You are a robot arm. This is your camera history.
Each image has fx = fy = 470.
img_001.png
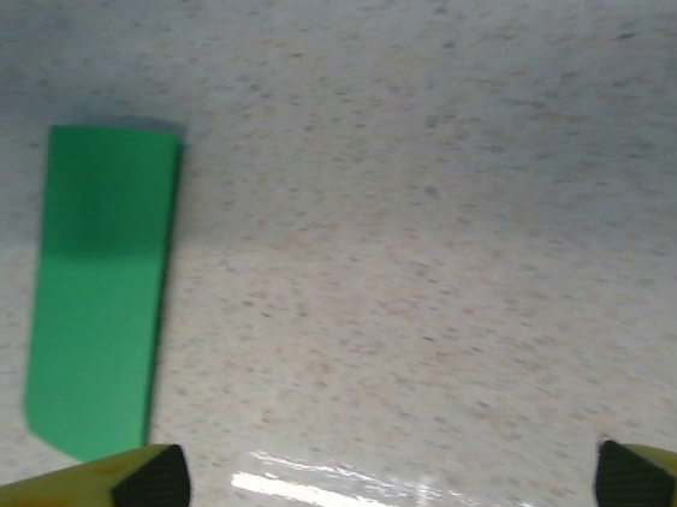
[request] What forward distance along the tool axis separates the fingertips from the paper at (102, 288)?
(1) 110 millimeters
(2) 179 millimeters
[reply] (2) 179 millimeters
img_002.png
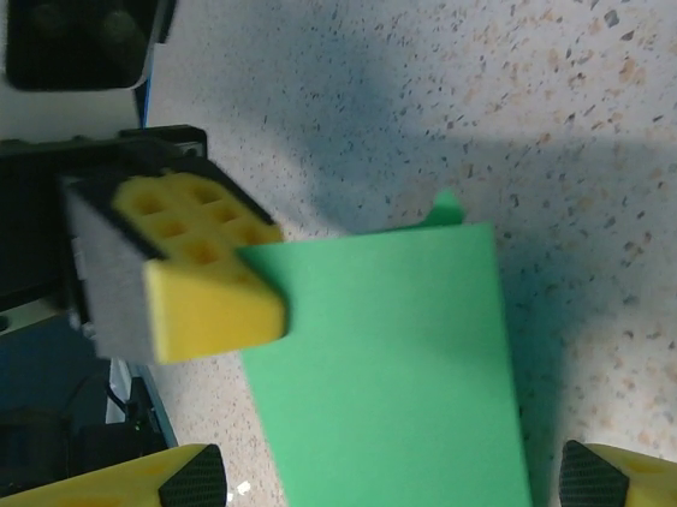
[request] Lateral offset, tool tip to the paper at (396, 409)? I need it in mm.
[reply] Right 1 millimeter.
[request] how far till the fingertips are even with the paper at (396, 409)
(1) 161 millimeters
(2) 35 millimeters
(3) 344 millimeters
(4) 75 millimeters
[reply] (2) 35 millimeters
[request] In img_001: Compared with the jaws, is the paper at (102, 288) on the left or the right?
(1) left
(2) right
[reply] (1) left
